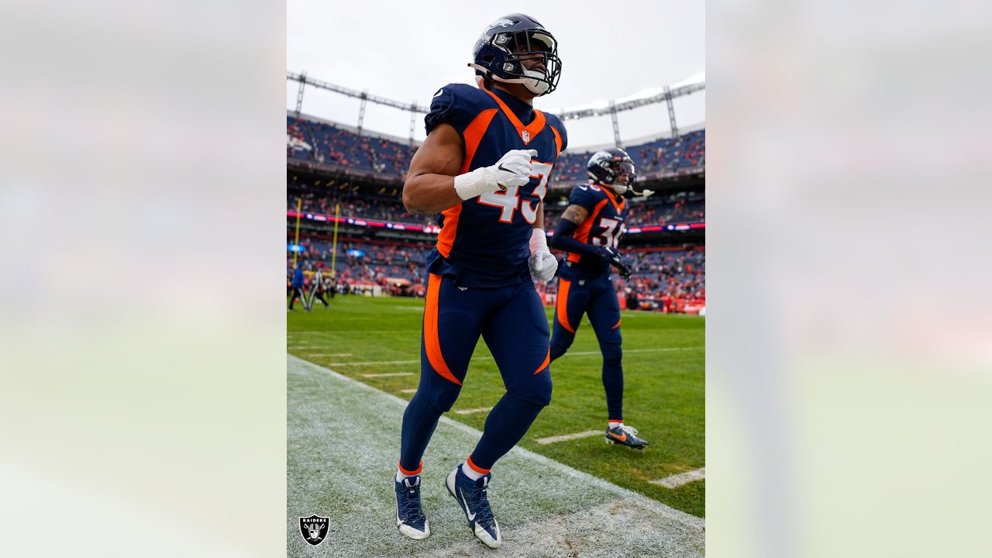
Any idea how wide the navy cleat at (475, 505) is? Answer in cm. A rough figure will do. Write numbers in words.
Ten centimetres.
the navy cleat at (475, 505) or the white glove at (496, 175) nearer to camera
The white glove.
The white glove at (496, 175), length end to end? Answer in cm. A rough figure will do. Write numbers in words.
Twenty-seven centimetres.
